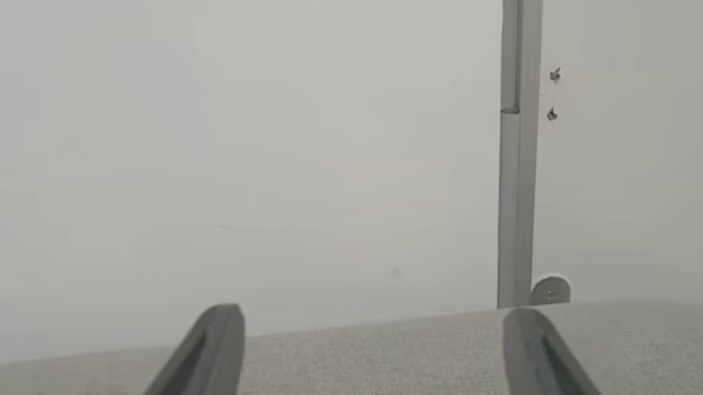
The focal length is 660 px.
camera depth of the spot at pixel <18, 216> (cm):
57
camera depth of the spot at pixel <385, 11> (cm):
55
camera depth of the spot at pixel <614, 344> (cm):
43
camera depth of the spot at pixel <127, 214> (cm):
58
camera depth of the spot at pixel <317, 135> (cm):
58
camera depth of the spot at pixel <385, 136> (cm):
59
